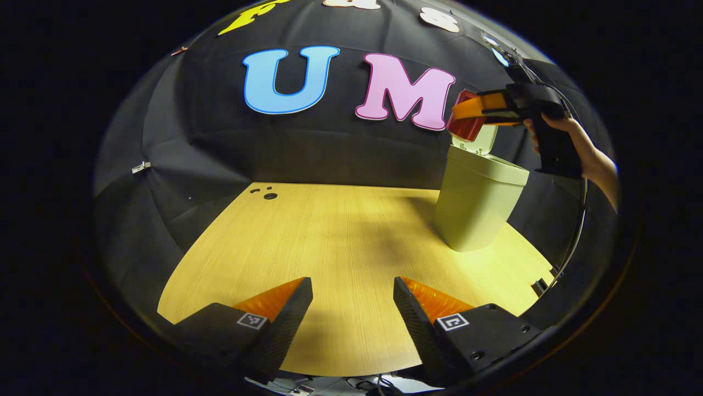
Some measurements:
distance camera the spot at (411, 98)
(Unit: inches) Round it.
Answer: 19 in.
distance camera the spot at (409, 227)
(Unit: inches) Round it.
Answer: 20 in.
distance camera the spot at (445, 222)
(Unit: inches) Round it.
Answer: 19 in.
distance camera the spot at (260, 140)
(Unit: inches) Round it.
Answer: 21 in.
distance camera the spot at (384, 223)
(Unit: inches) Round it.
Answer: 21 in.
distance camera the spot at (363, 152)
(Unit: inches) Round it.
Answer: 25 in.
